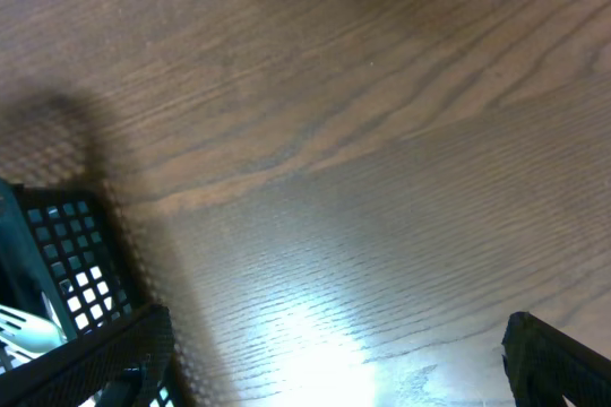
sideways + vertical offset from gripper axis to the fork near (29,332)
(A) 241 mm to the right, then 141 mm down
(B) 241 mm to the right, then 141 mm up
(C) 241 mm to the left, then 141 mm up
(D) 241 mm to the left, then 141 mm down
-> D
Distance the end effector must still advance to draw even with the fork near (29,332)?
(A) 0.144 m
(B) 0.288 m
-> A
